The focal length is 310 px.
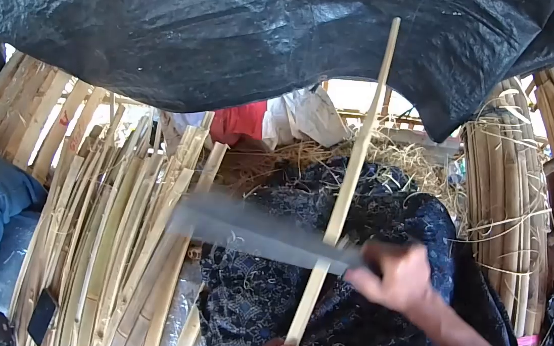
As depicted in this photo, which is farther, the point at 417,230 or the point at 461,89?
the point at 461,89

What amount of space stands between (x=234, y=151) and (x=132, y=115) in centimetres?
61.5

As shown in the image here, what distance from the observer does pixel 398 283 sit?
1.215 ft

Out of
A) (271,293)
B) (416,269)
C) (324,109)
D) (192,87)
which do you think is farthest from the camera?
(324,109)

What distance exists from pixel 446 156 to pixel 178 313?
1156 mm

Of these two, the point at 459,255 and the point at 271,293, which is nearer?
the point at 271,293

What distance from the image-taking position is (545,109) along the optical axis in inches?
25.44

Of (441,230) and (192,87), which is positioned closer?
(441,230)

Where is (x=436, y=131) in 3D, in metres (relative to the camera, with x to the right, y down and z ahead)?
(0.395, -0.101, 0.695)

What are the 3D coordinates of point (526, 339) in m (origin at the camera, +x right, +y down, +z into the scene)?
(0.465, 0.333, 0.383)

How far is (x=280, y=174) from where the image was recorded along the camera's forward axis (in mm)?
1162

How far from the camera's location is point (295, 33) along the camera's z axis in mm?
635

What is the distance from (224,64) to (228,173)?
60.1cm

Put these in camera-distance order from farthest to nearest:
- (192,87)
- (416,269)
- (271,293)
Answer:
(192,87)
(271,293)
(416,269)

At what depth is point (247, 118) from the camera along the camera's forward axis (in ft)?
3.184

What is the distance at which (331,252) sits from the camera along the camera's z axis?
1.191 ft

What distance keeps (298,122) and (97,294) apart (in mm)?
878

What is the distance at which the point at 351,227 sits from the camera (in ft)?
2.122

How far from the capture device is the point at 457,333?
34.7 centimetres

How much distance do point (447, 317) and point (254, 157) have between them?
3.293ft

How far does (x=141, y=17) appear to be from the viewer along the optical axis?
529 millimetres

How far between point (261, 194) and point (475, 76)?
0.539 m

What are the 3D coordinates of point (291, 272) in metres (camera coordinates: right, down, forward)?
(0.024, 0.176, 0.529)
